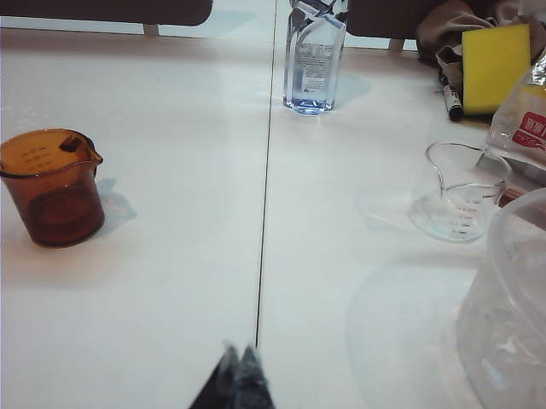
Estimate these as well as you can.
Q: So how far away from us is the point at (x=387, y=303) in this picture (mm)?
A: Roughly 244 mm
Q: how far apart the point at (x=208, y=153) and the point at (x=322, y=296)
(in mm)
A: Roughly 190 mm
Q: What distance separates the point at (x=497, y=233) from the camera (mm)?
A: Roughly 189 mm
Q: What is the depth value of the point at (x=326, y=338) (mm)?
A: Roughly 222 mm
Q: how much further back is the point at (x=208, y=153) compared to the point at (x=322, y=239)
(in mm)
A: Roughly 85 mm
